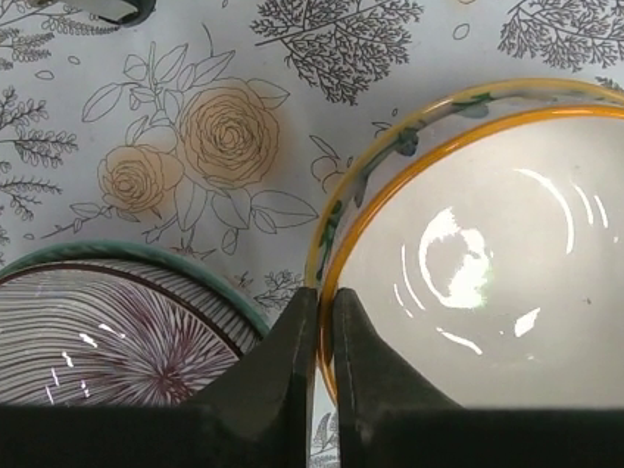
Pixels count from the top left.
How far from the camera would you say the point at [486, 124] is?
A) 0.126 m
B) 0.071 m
A)
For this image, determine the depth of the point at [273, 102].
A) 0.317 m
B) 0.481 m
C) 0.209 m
C)
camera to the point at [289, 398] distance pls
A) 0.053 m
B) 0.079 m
B)
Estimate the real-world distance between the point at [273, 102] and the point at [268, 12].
0.031 m
